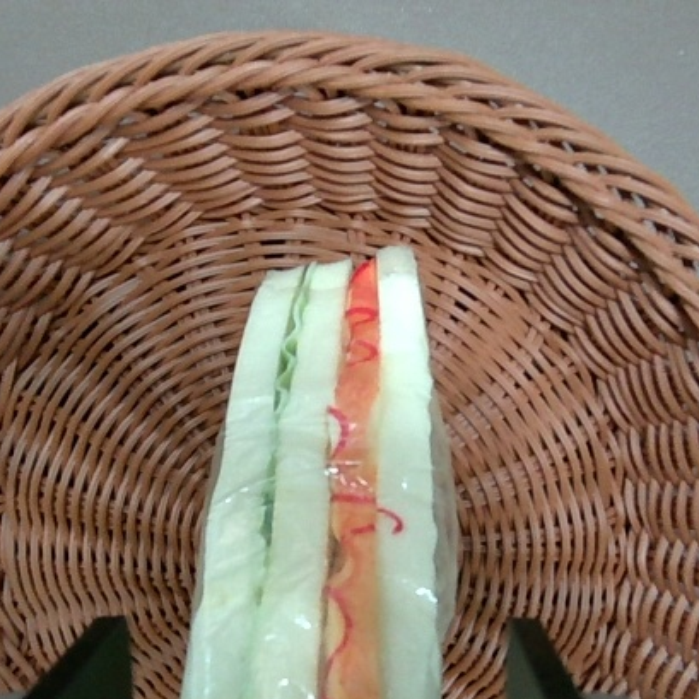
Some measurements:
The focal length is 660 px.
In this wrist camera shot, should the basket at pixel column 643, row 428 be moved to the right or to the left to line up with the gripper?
Left.
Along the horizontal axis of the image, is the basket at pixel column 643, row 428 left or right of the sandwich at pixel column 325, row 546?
Right.
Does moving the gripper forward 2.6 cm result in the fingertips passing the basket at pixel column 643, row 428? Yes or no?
No.
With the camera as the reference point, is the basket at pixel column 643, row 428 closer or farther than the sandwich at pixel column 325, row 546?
Farther.
